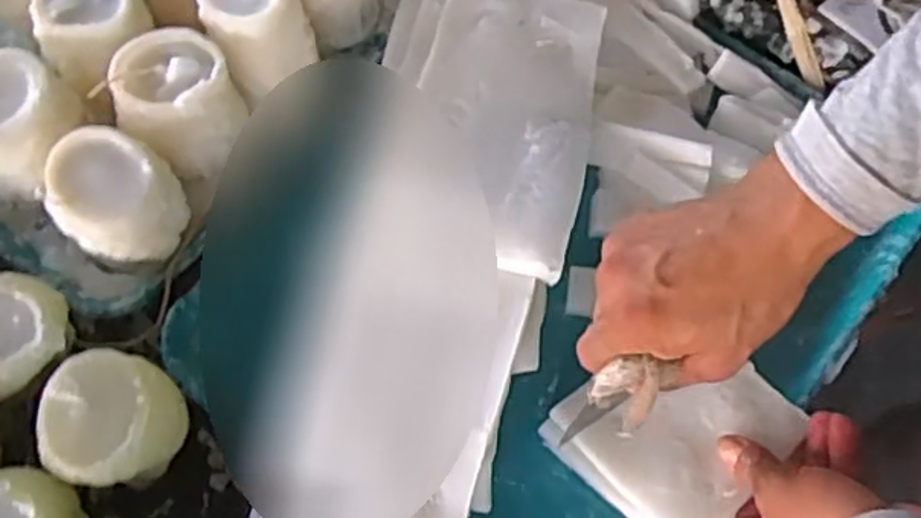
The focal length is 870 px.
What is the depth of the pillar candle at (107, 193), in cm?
52.5
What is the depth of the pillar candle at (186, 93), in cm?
55.2
